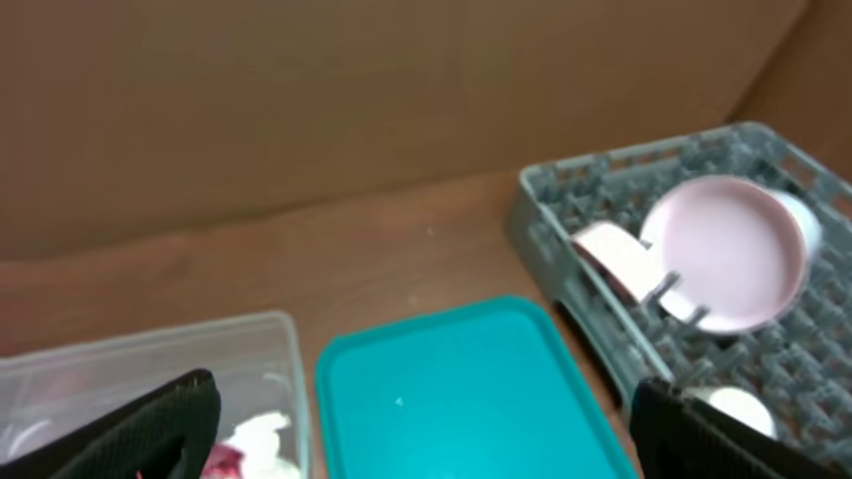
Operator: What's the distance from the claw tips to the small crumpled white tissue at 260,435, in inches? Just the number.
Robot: 15.5
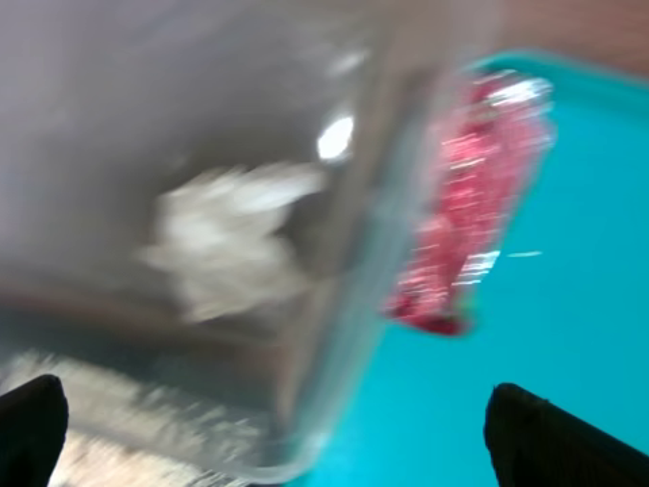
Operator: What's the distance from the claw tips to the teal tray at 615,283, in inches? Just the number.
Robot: 9.5
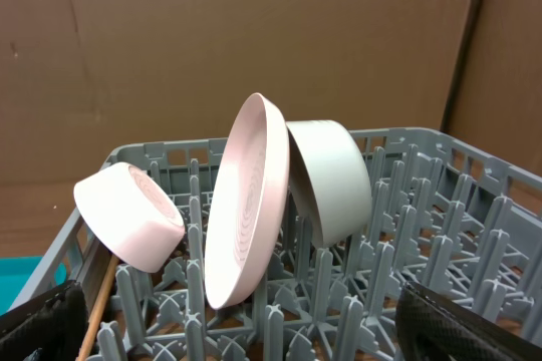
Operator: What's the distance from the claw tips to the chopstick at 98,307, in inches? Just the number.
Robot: 9.9
